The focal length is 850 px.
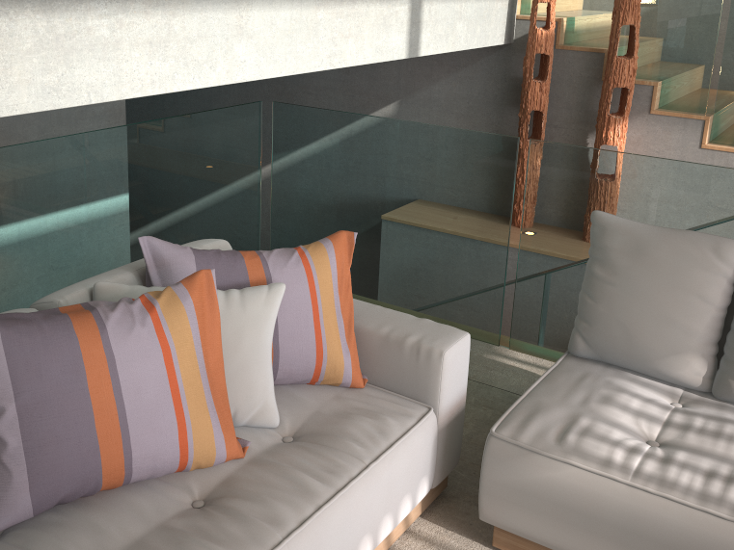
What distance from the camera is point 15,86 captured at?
8.05ft

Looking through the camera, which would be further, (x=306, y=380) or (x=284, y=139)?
(x=284, y=139)

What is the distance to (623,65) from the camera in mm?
5132

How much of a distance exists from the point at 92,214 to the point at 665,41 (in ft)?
12.0

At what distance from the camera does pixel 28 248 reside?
128 inches

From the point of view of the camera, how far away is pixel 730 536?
2.21 m

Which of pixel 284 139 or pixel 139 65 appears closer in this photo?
pixel 139 65

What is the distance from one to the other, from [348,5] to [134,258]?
1520 millimetres

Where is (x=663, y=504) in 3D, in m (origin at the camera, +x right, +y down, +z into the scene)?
(0.75, 0.58, 2.28)

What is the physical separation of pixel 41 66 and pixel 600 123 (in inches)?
147

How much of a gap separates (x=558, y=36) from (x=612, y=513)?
3.84m

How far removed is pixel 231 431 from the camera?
226cm

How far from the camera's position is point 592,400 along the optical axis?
270 cm

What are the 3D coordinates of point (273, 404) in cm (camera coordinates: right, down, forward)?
(-27, 37, 246)

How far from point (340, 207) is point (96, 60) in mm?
1771

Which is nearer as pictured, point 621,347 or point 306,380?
point 306,380

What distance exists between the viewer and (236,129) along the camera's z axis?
4.17 meters

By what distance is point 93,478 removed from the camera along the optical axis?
6.64 feet

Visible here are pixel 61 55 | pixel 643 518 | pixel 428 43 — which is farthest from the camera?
pixel 428 43

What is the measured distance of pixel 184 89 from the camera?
3068mm

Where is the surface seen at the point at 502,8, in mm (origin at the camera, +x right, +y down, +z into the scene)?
(870, -1705, 5364)

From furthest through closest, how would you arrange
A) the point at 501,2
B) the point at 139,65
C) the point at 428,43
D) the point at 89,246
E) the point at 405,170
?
the point at 501,2
the point at 428,43
the point at 405,170
the point at 89,246
the point at 139,65

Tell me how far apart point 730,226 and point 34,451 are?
2.61 metres
